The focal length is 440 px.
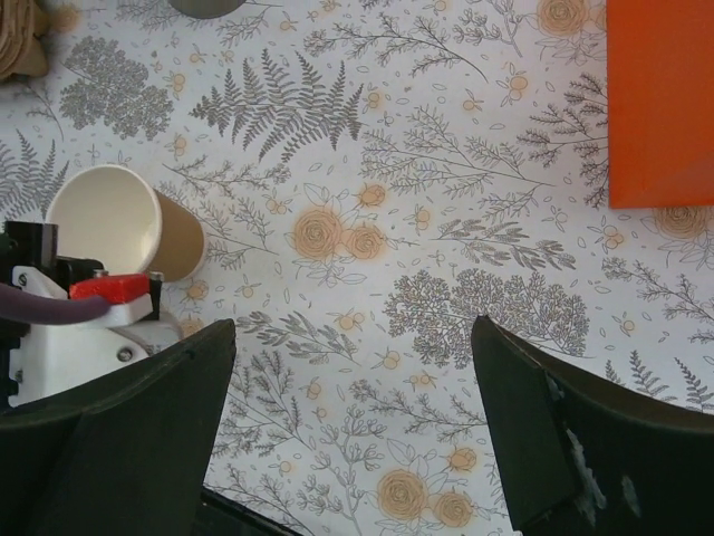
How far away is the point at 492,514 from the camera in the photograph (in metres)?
0.33

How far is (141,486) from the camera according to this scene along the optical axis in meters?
0.09

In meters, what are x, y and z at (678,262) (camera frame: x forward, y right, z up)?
(0.322, 0.239, 0.007)

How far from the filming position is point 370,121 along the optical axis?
1.203 ft

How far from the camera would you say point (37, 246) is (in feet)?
0.60

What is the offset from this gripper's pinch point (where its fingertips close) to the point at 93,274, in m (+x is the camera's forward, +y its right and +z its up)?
(0.049, -0.119, 0.019)

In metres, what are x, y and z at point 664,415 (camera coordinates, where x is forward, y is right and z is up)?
(0.070, 0.049, -0.023)

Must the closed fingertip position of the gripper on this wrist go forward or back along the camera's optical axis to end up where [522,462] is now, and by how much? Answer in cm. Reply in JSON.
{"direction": "back", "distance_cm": 4.4}

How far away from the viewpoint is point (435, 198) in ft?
1.16

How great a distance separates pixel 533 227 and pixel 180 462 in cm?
30.8

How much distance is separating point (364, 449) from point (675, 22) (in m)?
0.35

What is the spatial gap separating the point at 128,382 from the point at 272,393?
0.947 ft

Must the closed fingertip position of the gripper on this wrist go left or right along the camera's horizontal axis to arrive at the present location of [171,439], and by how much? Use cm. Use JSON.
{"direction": "left", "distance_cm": 4.1}

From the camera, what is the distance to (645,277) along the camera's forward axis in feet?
1.07

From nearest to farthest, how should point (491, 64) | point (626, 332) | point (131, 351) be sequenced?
point (131, 351) → point (626, 332) → point (491, 64)

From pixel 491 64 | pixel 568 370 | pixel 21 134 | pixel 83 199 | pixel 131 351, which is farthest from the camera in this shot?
pixel 21 134

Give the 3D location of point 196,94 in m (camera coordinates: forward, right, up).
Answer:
(0.394, -0.145, 0.162)

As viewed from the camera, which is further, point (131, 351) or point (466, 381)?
point (466, 381)

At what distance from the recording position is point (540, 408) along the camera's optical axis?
0.312ft

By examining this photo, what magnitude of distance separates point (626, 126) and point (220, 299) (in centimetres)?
34.1

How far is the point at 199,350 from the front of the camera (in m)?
0.12

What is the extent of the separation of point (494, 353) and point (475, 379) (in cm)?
22.8

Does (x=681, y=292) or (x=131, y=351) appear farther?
(x=681, y=292)

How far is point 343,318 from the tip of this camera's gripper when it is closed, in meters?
0.21

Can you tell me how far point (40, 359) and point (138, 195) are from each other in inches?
6.60

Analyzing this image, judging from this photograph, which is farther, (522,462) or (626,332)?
(626,332)

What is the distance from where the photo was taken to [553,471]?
0.09 meters
